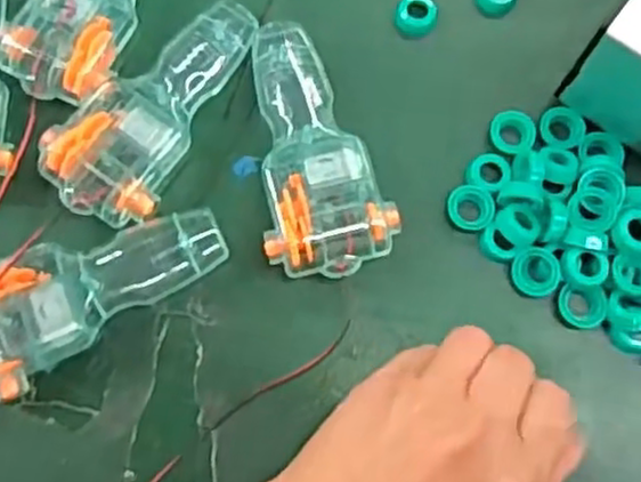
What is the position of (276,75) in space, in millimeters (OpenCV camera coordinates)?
(-22, -82, 395)

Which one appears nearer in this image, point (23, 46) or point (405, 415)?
point (405, 415)

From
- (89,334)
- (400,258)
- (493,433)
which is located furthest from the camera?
(400,258)

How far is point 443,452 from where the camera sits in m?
0.30

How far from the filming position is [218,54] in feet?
1.29

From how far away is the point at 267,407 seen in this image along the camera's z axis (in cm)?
36.8

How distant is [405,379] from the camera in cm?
32.0

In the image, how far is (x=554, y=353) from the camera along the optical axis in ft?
1.25

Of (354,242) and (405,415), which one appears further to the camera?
(354,242)

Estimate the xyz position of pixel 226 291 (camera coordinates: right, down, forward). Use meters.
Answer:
(-0.044, 0.023, 0.382)

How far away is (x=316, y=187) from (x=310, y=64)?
0.07 metres

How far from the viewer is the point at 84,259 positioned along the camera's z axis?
359mm

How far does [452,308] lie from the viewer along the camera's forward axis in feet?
1.27

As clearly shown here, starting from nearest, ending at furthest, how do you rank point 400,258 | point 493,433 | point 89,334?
1. point 493,433
2. point 89,334
3. point 400,258

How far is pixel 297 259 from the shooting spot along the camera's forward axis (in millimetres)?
367

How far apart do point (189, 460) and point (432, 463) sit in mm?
114

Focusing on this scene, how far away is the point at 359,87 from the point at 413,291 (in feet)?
0.36

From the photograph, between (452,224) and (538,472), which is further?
(452,224)

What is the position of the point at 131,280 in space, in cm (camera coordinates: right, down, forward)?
(-8.4, 1.7, 36.3)

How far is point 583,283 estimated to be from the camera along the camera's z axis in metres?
0.38

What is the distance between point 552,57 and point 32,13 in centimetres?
26.4

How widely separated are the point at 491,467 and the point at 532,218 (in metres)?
0.13

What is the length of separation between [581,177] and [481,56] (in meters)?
0.08
